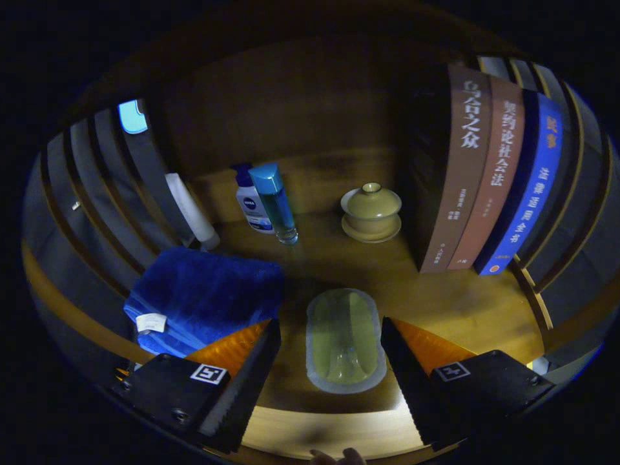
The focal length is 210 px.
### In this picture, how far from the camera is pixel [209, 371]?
64 millimetres

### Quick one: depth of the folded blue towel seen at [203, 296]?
192 millimetres

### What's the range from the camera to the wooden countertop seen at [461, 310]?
177 millimetres

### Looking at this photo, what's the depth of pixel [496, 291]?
176 millimetres

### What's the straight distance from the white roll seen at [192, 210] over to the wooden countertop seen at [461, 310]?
400 millimetres

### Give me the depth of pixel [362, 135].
268 millimetres

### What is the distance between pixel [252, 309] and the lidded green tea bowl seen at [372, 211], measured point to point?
190 millimetres

